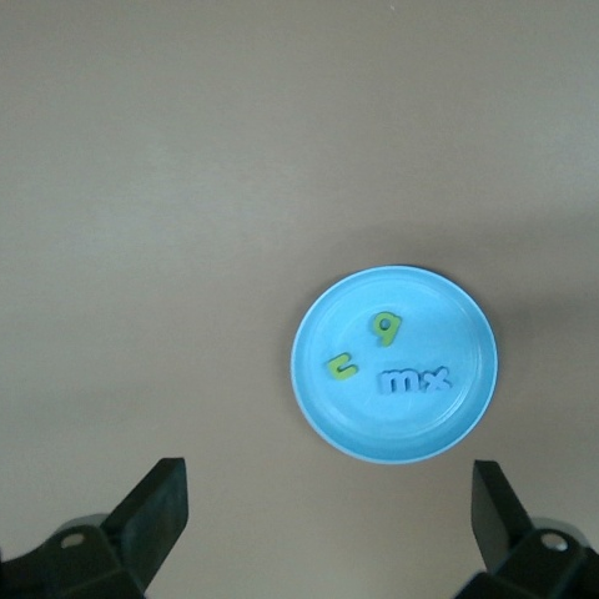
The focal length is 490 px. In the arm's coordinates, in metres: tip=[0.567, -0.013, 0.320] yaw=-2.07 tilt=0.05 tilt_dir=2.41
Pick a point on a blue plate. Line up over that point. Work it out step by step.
Blue plate: at (396, 350)
Where the gripper would land: (353, 322)
Gap right in the image: about 0.042 m
Gap up in the image: about -0.028 m
Image right, in the arm's axes = (cos(yaw), sin(yaw)) = (cos(-2.07), sin(-2.07)) = (-0.479, -0.878)
Image up, in the arm's axes = (-sin(yaw), cos(yaw)) = (0.878, -0.479)
Move = gap right * image right + gap up * image up = 0.042 * (-0.479, -0.878) + (-0.028) * (0.878, -0.479) = (-0.045, -0.023) m
Goal = tip + move = (0.567, -0.013) + (-0.045, -0.023) = (0.522, -0.036) m
Length of the move = sqrt((-0.045)^2 + (-0.023)^2) = 0.051 m
Lined up already (within 0.02 m)? 0.051 >= 0.02, so no
